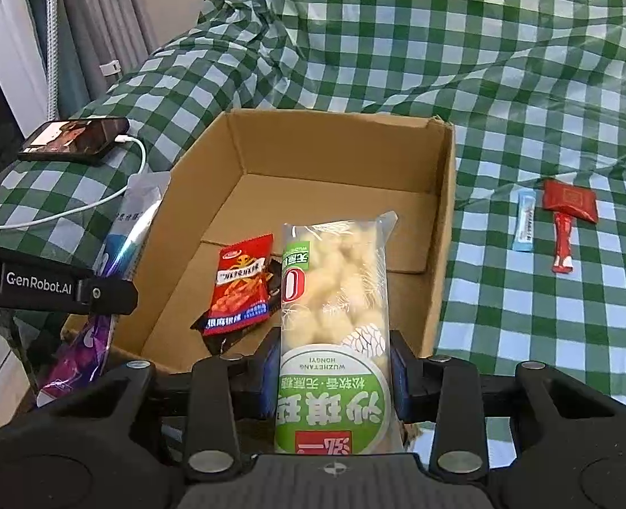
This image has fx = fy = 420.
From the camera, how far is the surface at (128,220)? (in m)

~0.233 m.

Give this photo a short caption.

Gripper holding a snack package over an open cardboard box

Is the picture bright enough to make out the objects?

Yes, the scene is well lit and the objects are easy to see.

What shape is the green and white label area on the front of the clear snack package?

Roughly round

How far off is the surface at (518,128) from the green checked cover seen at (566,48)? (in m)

~0.150 m.

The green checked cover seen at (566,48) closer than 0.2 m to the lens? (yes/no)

No.

